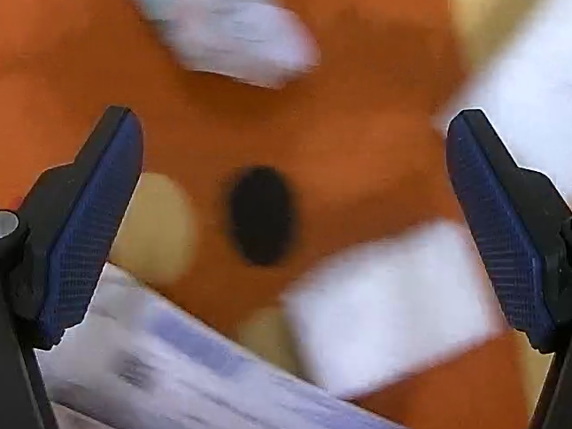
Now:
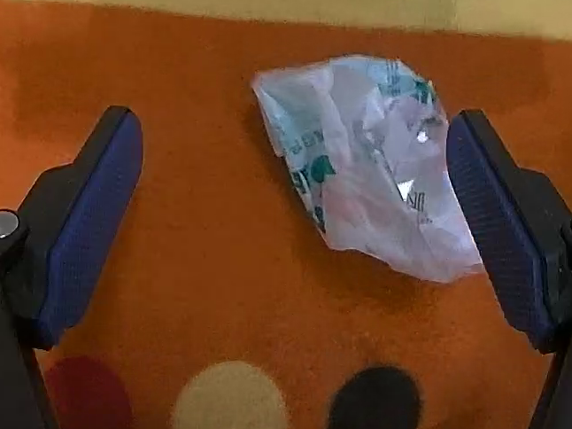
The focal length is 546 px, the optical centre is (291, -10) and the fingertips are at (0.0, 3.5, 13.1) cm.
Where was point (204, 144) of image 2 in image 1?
[106, 24]
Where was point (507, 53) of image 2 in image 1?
out of view
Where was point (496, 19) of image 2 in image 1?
out of view
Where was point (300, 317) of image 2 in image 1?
[184, 130]
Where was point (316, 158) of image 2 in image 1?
[173, 12]
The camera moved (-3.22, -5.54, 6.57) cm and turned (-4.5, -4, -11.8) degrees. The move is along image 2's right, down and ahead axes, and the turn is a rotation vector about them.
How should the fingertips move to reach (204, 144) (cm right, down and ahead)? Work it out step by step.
Same point in image 1: (106, 24)
Lens distortion: small
Corrected for the turn = (106, 24) rotated by (4.5, 4, 11.8) degrees = (149, -53)
Shift in y = -53 − 144 = -197 px
Pixels from centre = -53 − (-10) = -43 px
Depth = (focal length × move down − pixels from centre × move ahead) / shift = (546 × (-5.54) − (-43) × 6.57) / (-197) = (-3024.84 − (-282.51)) / (-197) = -2742.33 / (-197) = 13.9 cm
Right of the camera ≈ -2.3 cm
Down from the camera ≈ 4.1 cm
Offset = (right, down, depth) − fingertips = (-2.3, 4.1, 13.9) − (0.0, 3.5, 13.1) = (-2.3, 0.6, 0.8) cm
Would closing now pinch that exact spot? maybe
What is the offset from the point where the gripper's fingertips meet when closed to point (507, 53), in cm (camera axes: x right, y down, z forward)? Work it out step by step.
Same point in image 1: out of view, so can't triangulate
Depth ≈ 15.7 cm
Right of the camera ≈ 6.6 cm
Down from the camera ≈ 1.9 cm
Offset = (right, down, depth) − fingertips = (6.6, 1.9, 15.7) − (0.0, 3.5, 13.1) = (6.6, -1.6, 2.6) cm
Would closing now pinch that exact spot? no
